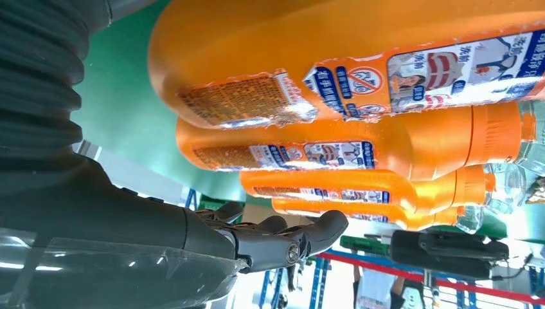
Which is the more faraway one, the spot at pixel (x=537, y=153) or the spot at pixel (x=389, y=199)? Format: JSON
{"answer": "spot at pixel (x=389, y=199)"}
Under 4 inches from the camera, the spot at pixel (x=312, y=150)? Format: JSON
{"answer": false}
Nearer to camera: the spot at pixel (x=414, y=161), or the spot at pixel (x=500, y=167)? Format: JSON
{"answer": "spot at pixel (x=414, y=161)"}
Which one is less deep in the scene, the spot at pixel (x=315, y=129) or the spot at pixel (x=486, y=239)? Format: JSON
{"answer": "spot at pixel (x=315, y=129)"}
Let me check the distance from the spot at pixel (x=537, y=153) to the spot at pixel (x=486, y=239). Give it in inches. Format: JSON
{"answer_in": 23.9}
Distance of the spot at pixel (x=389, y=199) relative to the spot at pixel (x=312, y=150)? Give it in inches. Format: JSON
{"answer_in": 5.4}
